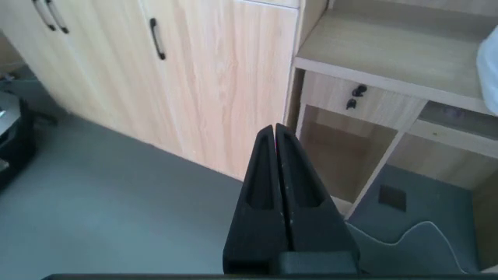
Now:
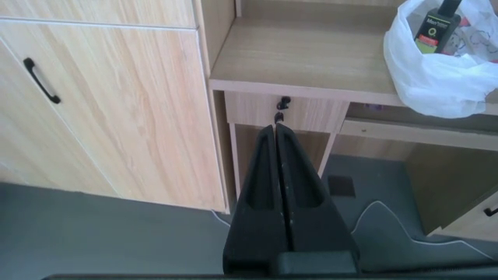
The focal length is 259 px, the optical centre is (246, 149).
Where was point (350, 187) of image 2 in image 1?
[402, 201]
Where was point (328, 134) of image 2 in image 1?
[396, 132]
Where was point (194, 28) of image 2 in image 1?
[296, 7]
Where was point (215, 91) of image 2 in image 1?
[297, 69]
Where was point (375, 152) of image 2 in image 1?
[438, 172]
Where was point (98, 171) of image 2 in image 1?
[174, 127]
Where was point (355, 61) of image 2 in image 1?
[443, 64]
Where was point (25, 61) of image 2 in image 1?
[150, 20]
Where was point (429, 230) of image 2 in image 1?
[484, 266]
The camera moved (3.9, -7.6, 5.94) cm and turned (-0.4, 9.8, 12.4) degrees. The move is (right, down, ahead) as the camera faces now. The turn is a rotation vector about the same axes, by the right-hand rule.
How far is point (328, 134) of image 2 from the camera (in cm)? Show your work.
Same point in image 1: (396, 132)
Lens distortion: small
Without the rotation = (396, 132) rotated by (0.4, -9.8, -12.4) degrees = (336, 107)
Disparity in y = 107 - 134 = -27 px
Pixels from centre = 107 - 149 = -42 px
Depth = (focal length * move down - pixels from centre * move ahead) / disparity = (259 * (-7.6) - (-42) * 5.94) / (-27) = (-1968.4 - (-249.48)) / (-27) = -1718.92 / (-27) = 63.7 cm
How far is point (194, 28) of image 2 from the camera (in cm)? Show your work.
Same point in image 1: (296, 7)
Lens distortion: small
Without the rotation = (296, 7) rotated by (0.4, -9.8, -12.4) degrees = (220, 3)
Disparity in x = 220 - 194 = 26 px
Pixels from centre = 220 - 246 = -26 px
Depth = (focal length * move right - pixels from centre * move ahead) / disparity = (259 * 3.9 - (-26) * 5.94) / 26 = (1010.1 - (-154.44)) / 26 = 1164.54 / 26 = 44.8 cm
